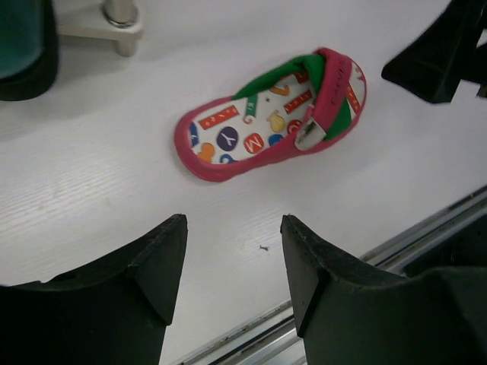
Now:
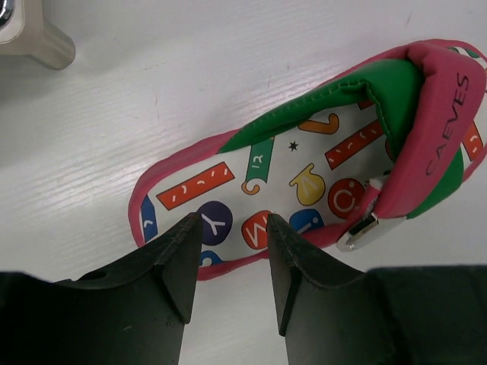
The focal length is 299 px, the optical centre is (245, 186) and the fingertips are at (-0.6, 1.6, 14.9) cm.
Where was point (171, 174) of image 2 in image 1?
[206, 110]
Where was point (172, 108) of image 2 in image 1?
[196, 81]
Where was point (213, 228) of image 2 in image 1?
[228, 141]
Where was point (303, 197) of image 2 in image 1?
[274, 127]
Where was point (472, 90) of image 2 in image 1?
[346, 67]
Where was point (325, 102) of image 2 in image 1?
[284, 70]
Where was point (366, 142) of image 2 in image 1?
[303, 101]
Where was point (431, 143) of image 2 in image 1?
[332, 87]
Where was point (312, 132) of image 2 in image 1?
[276, 94]
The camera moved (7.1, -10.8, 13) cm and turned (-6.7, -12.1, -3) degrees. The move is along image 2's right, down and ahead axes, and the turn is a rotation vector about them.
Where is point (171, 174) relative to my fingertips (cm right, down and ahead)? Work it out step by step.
Match in image 1: (206, 110)
Lens distortion: small
Without the rotation = (206, 110) rotated by (6.7, 12.1, 3) degrees = (274, 71)
Shift in x = 274 - 171 = 103 px
Pixels from centre = 274 - 245 = 29 px
Depth = (focal length * move right - pixels from centre * move ahead) / shift = (299 * 7.1 - 29 * 13) / 103 = (2122.9 - 377) / 103 = 1745.9 / 103 = 17.0 cm
Right of the camera = (x - centre x) * depth / focal length = (171 - 245) * 17.0 / 299 = -4.2 cm
Down from the camera = (y - centre y) * depth / focal length = (174 - 186) * 17.0 / 299 = -0.7 cm
Offset = (right, down, depth) - fingertips = (-4.2, -0.7, 17.0) - (-0.6, 1.6, 14.9) = (-3.6, -2.3, 2.1) cm
Between the fingers? no
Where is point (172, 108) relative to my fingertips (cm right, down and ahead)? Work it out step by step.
Match in image 1: (196, 81)
Lens distortion: small
Without the rotation = (196, 81) rotated by (6.7, 12.1, 3) degrees = (265, 40)
Shift in x = 265 - 172 = 93 px
Pixels from centre = 265 - 245 = 20 px
Depth = (focal length * move right - pixels from centre * move ahead) / shift = (299 * 7.1 - 20 * 13) / 93 = (2122.9 - 260) / 93 = 1862.9 / 93 = 20.0 cm
Right of the camera = (x - centre x) * depth / focal length = (172 - 245) * 20.0 / 299 = -4.9 cm
Down from the camera = (y - centre y) * depth / focal length = (108 - 186) * 20.0 / 299 = -5.2 cm
Offset = (right, down, depth) - fingertips = (-4.9, -5.2, 20.0) - (-0.6, 1.6, 14.9) = (-4.3, -6.8, 5.1) cm
Between the fingers? no
